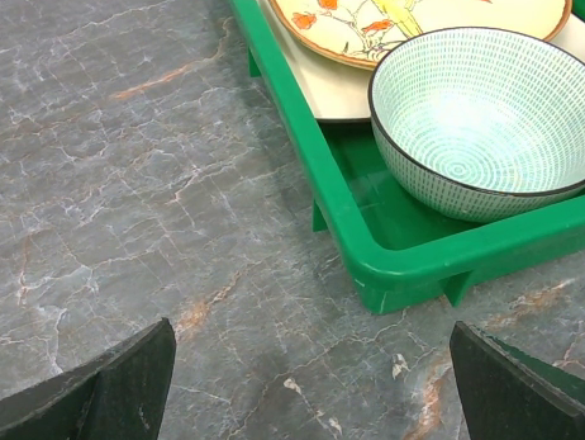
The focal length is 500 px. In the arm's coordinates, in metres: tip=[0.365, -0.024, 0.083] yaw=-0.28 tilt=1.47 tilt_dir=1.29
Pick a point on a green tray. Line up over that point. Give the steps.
Green tray: pixel (407, 255)
Where the gripper would land: (313, 412)
Error right in the picture ≈ 0.034 m
Error up in the picture ≈ 0.035 m
Picture right, in the arm's axes = (cos(yaw), sin(yaw)) = (cos(-0.28), sin(-0.28)) = (0.961, -0.276)
Picture up, in the arm's axes = (-sin(yaw), cos(yaw)) = (0.276, 0.961)
Move = error right × picture right + error up × picture up = 0.034 × (0.961, -0.276) + 0.035 × (0.276, 0.961) = (0.042, 0.024) m
New position = tip + move = (0.365, -0.024) + (0.042, 0.024) = (0.407, 0.000) m
Length of the move = √(0.042² + 0.024²) = 0.048 m
Already lined up (within 0.02 m)? 0.048 ≥ 0.02, so no
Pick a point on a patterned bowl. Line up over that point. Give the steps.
Patterned bowl: pixel (494, 124)
Where the gripper would land: (313, 412)
Error right in the picture ≈ 0.096 m
Error up in the picture ≈ 0.140 m
Picture right, in the arm's axes = (cos(yaw), sin(yaw)) = (cos(-0.28), sin(-0.28)) = (0.961, -0.276)
Picture up, in the arm's axes = (-sin(yaw), cos(yaw)) = (0.276, 0.961)
Move = error right × picture right + error up × picture up = 0.096 × (0.961, -0.276) + 0.140 × (0.276, 0.961) = (0.131, 0.108) m
New position = tip + move = (0.365, -0.024) + (0.131, 0.108) = (0.496, 0.084) m
Length of the move = √(0.131² + 0.108²) = 0.170 m
Already lined up (within 0.02 m)? 0.170 ≥ 0.02, so no
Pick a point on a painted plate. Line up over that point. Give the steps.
Painted plate: pixel (351, 10)
Where the gripper would land: (313, 412)
Error right in the picture ≈ 0.026 m
Error up in the picture ≈ 0.254 m
Picture right, in the arm's axes = (cos(yaw), sin(yaw)) = (cos(-0.28), sin(-0.28)) = (0.961, -0.276)
Picture up, in the arm's axes = (-sin(yaw), cos(yaw)) = (0.276, 0.961)
Move = error right × picture right + error up × picture up = 0.026 × (0.961, -0.276) + 0.254 × (0.276, 0.961) = (0.095, 0.237) m
New position = tip + move = (0.365, -0.024) + (0.095, 0.237) = (0.460, 0.213) m
Length of the move = √(0.095² + 0.237²) = 0.255 m
Already lined up (within 0.02 m)? 0.255 ≥ 0.02, so no
